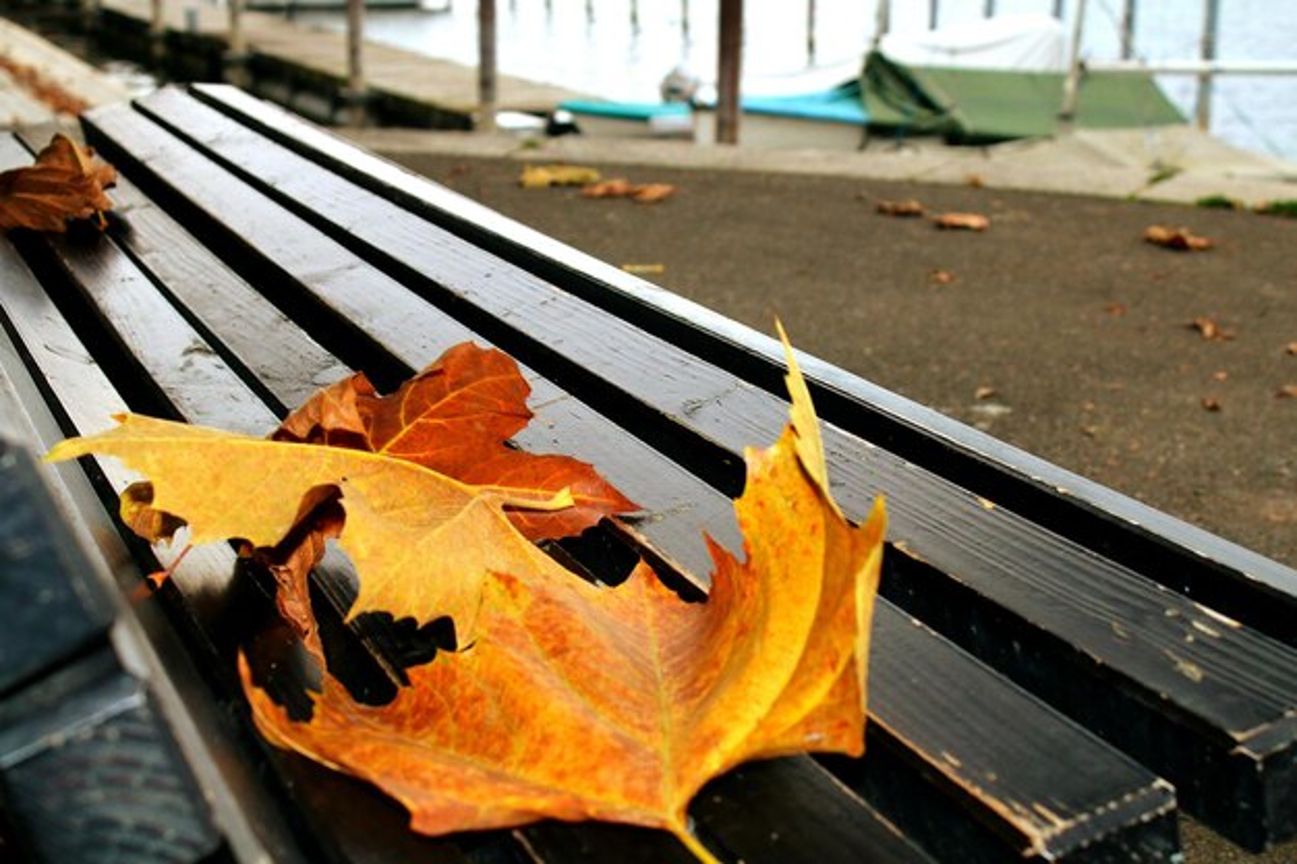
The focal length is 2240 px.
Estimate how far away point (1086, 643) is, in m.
0.69
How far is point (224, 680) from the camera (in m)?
0.69
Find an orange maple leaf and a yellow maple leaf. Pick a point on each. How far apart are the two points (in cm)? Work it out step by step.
Orange maple leaf: at (463, 434), depth ~ 78.5 cm
Yellow maple leaf: at (632, 672), depth ~ 66.8 cm
Gap across the image ~ 9.3 cm
Depth gap = 78.5 - 66.8 = 11.7 cm
Distance = sqrt(gap across the image**2 + depth gap**2) = sqrt(9.3**2 + 11.7**2) = 14.9 cm
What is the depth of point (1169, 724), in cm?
66.9
